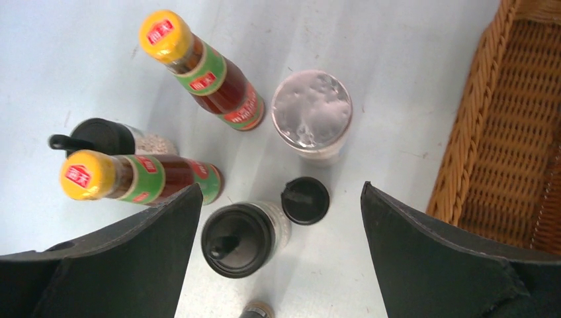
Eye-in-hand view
nearest fingertip candidate the black-lidded jar near x=246, y=230 vs the wicker tray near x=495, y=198: The black-lidded jar.
fingertip approach offset of the silver-lidded jar near x=312, y=104: 3.0 inches.
the silver-lidded jar near x=312, y=104 L-R distance from jaws: Right: 0.9 inches.
